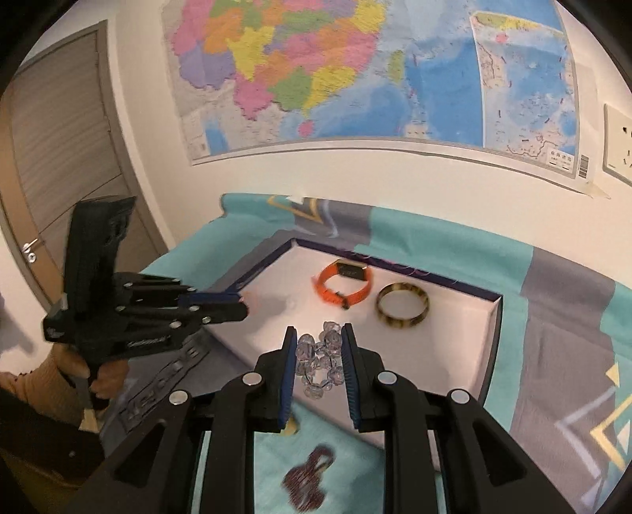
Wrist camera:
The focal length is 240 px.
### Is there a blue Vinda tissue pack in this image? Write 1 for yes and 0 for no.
0

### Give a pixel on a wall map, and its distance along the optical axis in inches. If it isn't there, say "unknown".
(x=356, y=78), 10.0 inches

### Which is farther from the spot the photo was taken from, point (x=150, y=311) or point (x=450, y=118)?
point (x=450, y=118)

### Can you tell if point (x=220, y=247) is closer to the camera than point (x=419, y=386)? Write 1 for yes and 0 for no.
0

